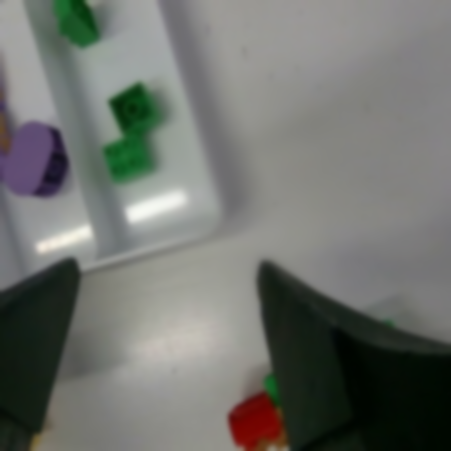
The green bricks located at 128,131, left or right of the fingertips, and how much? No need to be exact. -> Just about 37 millimetres left.
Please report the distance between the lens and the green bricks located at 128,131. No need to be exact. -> About 290 millimetres from the camera.
